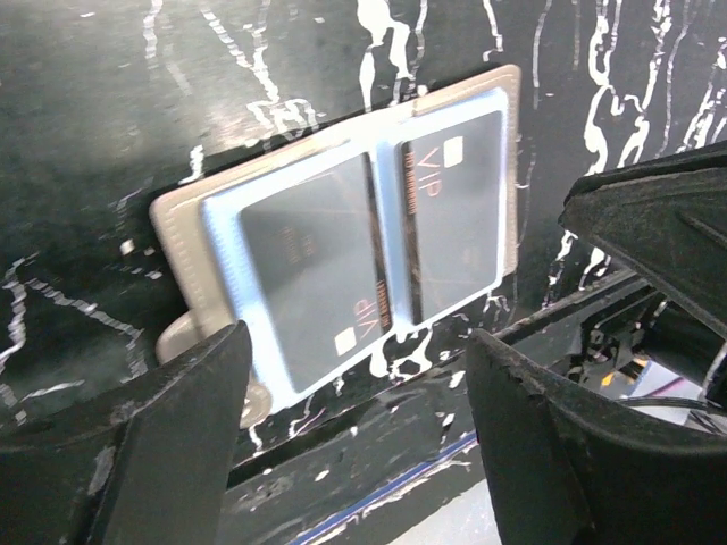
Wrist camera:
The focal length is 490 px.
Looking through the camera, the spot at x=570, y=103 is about 9.6in away.
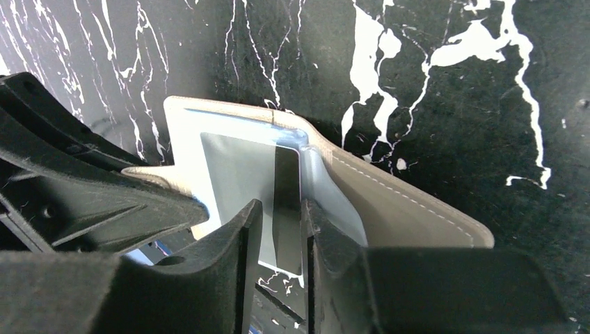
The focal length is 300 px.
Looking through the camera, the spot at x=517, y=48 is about 3.1in away.
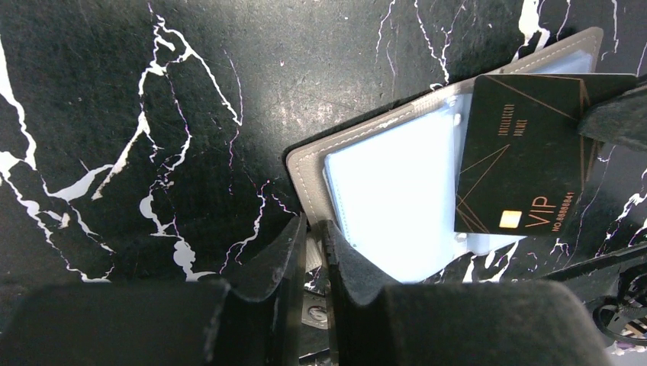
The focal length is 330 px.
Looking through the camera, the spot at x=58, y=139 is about 4.1in away.
